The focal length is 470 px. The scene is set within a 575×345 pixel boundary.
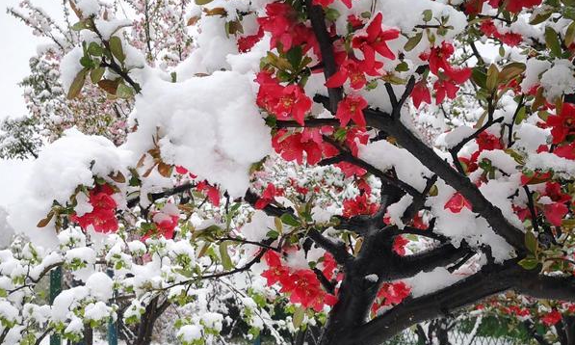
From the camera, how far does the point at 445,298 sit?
5.06 feet

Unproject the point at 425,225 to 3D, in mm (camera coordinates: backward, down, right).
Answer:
(-1984, 221, 579)

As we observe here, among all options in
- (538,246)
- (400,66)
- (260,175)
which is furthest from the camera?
(260,175)

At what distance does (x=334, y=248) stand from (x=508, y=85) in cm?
82

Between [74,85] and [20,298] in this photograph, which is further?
[20,298]

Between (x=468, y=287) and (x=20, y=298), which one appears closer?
(x=468, y=287)

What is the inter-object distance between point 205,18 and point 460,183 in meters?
0.82

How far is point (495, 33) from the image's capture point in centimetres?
230

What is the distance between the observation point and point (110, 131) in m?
6.16

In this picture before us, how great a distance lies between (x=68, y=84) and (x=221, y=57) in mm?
421

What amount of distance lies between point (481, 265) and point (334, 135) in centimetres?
80

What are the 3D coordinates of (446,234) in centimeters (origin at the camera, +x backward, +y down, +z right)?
(-152, 20, 51)

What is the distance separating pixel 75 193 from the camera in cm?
120

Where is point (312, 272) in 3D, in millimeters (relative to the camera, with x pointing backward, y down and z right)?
(-1616, 341, 86)

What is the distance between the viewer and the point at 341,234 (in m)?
2.19

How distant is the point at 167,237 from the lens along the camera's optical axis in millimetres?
1629

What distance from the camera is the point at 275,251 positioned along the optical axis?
1.59 meters

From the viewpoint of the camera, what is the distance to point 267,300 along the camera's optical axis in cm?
570

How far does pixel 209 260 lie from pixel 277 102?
3.94 m

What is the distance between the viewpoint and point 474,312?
623 cm

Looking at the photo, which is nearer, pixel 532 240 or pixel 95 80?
pixel 95 80

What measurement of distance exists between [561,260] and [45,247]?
1.40 meters

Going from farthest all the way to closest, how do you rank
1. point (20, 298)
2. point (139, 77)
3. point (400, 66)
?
point (20, 298)
point (139, 77)
point (400, 66)
